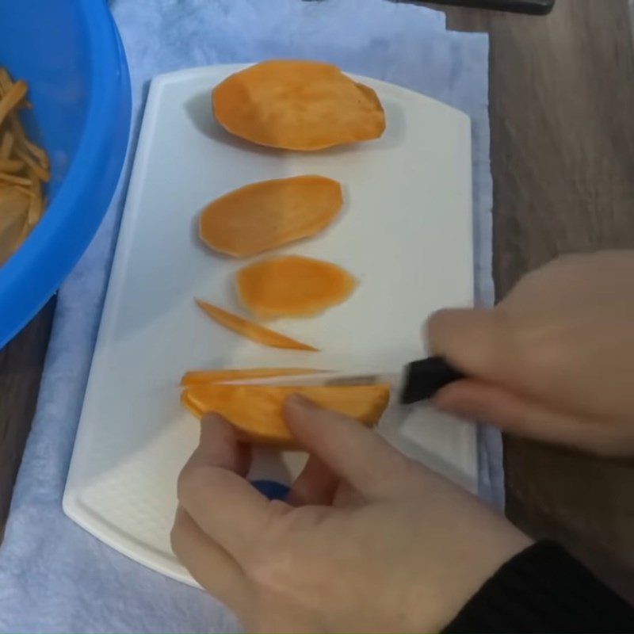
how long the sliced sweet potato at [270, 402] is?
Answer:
12.0 cm
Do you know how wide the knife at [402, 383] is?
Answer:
2.0 cm
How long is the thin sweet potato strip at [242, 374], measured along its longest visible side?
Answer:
9.0 cm
